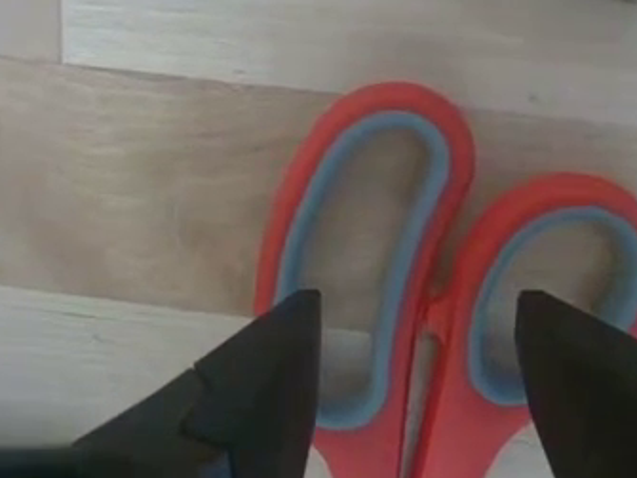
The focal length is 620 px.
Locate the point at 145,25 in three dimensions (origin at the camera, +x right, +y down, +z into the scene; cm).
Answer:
(-3.2, -3.9, 11.6)

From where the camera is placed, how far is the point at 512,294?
0.366 ft

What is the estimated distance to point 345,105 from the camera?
0.11m

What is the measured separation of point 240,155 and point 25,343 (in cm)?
6.6

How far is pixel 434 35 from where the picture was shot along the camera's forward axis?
0.345 feet

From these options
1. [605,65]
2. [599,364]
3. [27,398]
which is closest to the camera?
[599,364]

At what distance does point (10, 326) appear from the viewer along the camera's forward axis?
14.1 cm

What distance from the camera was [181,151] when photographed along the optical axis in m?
0.12

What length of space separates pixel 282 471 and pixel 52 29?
9.4cm

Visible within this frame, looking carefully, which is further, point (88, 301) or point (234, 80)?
point (88, 301)

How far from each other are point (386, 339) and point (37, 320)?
0.08 m

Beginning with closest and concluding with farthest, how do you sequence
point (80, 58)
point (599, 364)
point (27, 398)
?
point (599, 364) → point (80, 58) → point (27, 398)

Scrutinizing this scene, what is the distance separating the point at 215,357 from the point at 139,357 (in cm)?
6.6

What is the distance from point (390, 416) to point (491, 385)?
20 mm

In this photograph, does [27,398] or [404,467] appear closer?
[404,467]

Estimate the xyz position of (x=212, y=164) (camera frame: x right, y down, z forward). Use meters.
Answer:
(-0.020, -0.014, 0.121)

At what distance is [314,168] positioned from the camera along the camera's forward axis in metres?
0.11

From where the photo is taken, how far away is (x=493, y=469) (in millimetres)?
127

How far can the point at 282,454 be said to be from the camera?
2.77 inches

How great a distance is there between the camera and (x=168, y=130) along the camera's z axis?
0.12 m

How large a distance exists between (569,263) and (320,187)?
1.87 inches

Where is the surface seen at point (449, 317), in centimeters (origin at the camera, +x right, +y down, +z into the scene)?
(2.4, 1.4, 11.2)

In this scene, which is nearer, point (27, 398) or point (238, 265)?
point (238, 265)
